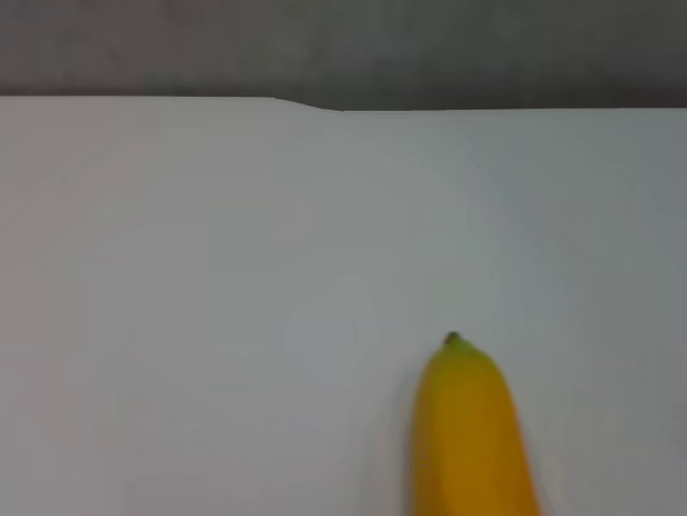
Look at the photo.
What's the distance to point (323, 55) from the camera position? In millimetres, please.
Approx. 494mm
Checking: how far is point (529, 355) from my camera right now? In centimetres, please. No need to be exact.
Approx. 32cm
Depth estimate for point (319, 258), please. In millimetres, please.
Approx. 351mm
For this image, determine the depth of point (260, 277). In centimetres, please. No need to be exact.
Approx. 34cm
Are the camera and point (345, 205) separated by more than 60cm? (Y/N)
N
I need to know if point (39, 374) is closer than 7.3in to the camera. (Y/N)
N
